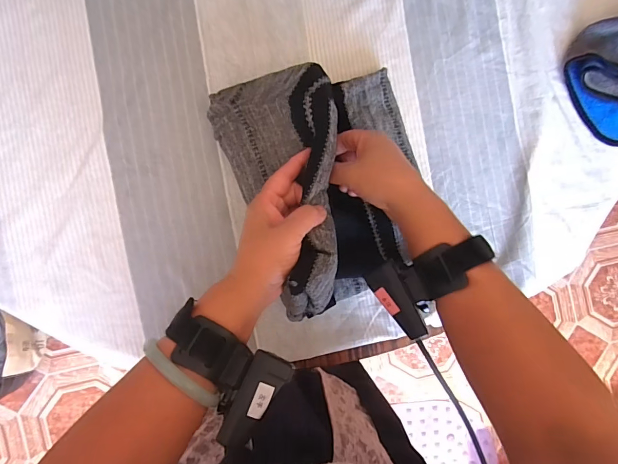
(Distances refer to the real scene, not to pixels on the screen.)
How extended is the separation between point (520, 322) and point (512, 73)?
33.2 cm

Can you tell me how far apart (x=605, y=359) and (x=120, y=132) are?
1571 mm

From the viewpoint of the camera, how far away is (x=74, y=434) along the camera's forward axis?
0.775 ft

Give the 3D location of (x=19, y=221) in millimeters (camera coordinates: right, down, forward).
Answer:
(-301, -10, 396)

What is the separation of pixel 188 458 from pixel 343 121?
1.256 feet

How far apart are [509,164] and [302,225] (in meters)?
0.290

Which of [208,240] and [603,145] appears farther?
[603,145]

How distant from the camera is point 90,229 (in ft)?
1.312

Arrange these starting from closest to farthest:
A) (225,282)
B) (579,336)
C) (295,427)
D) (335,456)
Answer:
(225,282), (335,456), (295,427), (579,336)

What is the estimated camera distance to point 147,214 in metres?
0.407

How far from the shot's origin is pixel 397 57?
437 millimetres

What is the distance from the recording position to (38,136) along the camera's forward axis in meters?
0.396

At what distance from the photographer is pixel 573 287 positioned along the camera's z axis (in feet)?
4.163

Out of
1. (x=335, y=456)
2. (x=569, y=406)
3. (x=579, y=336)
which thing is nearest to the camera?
(x=569, y=406)

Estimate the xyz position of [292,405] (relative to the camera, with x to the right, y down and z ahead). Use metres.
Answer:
(-0.019, 0.199, 0.436)

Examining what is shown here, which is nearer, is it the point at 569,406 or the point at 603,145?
the point at 569,406

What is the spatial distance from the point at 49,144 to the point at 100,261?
5.20 inches

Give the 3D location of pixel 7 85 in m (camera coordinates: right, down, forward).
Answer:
(-0.313, -0.152, 0.395)

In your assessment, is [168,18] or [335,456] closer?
[335,456]

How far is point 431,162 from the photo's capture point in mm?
441

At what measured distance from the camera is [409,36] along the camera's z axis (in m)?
0.438

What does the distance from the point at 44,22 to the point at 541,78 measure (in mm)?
555

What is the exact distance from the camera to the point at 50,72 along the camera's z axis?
15.71 inches
